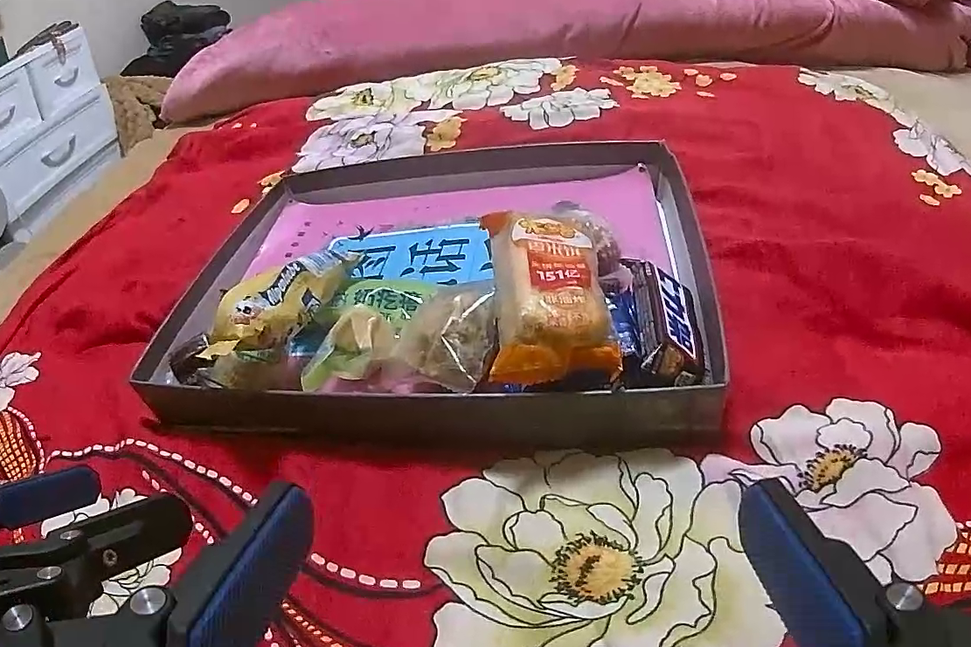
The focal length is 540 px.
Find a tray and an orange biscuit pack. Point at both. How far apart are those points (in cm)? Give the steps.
Tray: pixel (645, 416), depth ≈ 20.6 cm
Orange biscuit pack: pixel (552, 314), depth ≈ 19.3 cm
Gap in the image plane ≈ 5.4 cm
Depth gap = 20.6 - 19.3 = 1.3 cm
Straight-line distance = √(gap in the image plane² + depth gap²) = √(5.4² + 1.3²) = 5.6 cm
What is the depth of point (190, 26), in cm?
162.0
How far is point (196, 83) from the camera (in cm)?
70.1
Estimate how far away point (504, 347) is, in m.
0.192
